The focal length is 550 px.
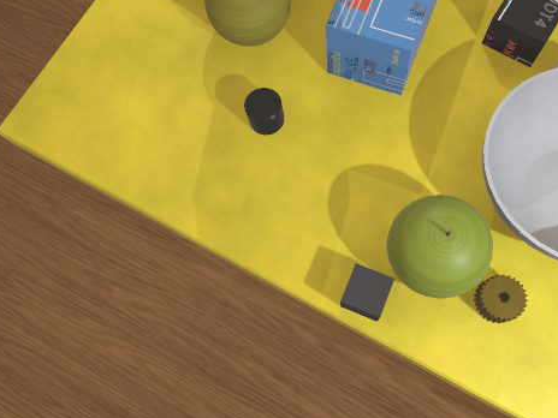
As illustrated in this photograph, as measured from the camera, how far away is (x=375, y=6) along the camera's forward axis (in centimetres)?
40.4

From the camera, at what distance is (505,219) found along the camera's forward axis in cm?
36.6

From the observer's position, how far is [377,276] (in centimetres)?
38.6

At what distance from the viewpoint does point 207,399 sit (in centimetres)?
128.2

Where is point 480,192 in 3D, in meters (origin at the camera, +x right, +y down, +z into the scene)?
(0.158, -0.013, 0.426)

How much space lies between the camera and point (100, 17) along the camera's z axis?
50.8 centimetres

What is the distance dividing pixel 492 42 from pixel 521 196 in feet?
0.442

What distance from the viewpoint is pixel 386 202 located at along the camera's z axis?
0.431 meters

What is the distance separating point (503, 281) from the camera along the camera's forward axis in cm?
38.4

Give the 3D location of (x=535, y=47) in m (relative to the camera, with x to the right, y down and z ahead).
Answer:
(0.204, -0.128, 0.428)

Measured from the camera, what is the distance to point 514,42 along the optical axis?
438 mm
